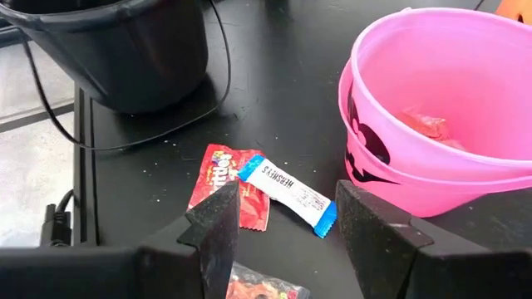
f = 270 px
Query: How far ahead of your fingertips is the white bar, counting only the way the gripper faces?
[A] 0.114 m [B] 0.234 m [C] 0.055 m
Result: [A]
